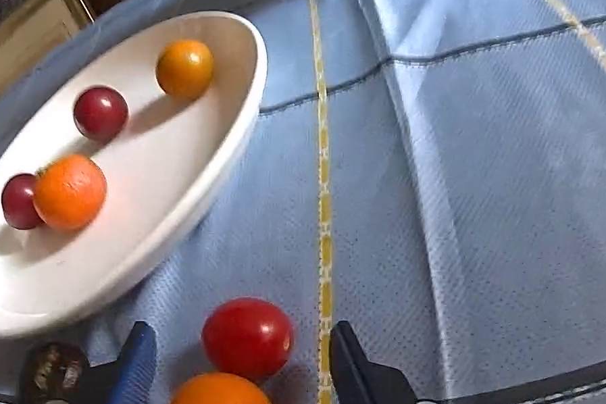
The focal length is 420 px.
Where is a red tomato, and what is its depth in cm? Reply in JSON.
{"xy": [246, 334], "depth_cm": 12.9}
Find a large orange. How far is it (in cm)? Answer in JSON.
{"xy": [70, 190], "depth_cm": 21.5}
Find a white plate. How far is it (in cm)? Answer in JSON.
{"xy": [167, 163], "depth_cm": 23.3}
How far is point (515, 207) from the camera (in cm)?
12.8
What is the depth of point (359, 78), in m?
0.205
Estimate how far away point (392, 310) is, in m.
0.133
